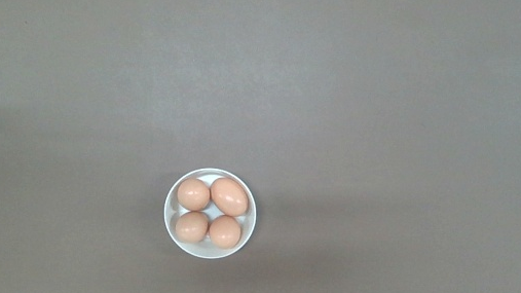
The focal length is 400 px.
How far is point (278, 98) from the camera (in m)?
0.54
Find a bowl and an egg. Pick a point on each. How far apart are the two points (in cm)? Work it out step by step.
Bowl: at (205, 248), depth ≈ 53.0 cm
Egg: at (227, 193), depth ≈ 51.2 cm
Offset in the image plane ≈ 7.9 cm
Depth offset = 53.0 - 51.2 = 1.8 cm
Straight-line distance = √(offset in the image plane² + depth offset²) = √(7.9² + 1.8²) = 8.1 cm
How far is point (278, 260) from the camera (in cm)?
57.1
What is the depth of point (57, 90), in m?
0.54
